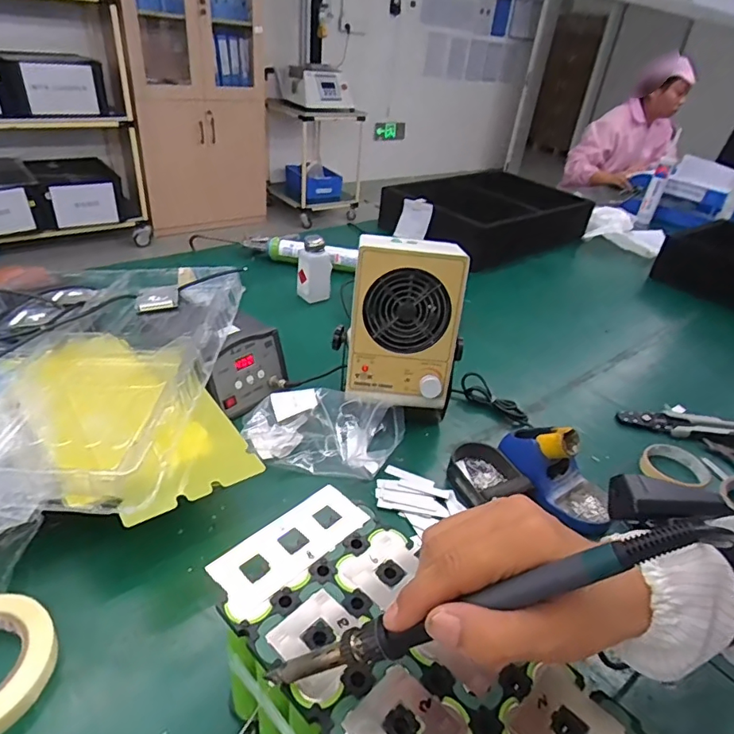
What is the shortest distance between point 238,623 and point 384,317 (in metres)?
0.407

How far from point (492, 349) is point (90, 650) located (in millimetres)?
686

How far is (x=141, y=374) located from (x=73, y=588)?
0.771ft

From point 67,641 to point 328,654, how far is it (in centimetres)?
31.6

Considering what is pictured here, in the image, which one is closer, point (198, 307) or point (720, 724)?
point (720, 724)

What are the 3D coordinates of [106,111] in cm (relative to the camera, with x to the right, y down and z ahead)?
(-117.7, -115.5, 226.5)

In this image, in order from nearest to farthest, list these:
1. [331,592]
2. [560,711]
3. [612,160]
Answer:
[560,711] → [331,592] → [612,160]

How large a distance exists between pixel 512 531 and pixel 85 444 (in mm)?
428

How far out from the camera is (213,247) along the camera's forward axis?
3.682ft

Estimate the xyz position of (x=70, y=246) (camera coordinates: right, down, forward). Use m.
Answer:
(-1.431, -0.580, 2.414)

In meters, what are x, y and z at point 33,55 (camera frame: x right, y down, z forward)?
(-1.399, -1.309, 2.102)

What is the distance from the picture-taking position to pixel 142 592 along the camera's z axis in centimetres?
49.0

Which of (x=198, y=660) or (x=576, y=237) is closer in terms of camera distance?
(x=198, y=660)

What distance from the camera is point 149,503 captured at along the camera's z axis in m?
0.452

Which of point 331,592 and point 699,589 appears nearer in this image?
point 699,589

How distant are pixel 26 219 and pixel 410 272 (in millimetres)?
2274

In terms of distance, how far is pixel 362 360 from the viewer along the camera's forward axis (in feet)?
2.167

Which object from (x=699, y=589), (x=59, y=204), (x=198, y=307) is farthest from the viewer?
(x=59, y=204)

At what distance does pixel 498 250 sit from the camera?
145.4 cm

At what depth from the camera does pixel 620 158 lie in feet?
6.272

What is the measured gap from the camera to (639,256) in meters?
1.296

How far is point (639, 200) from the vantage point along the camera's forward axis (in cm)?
157.0

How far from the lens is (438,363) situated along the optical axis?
66.0 cm
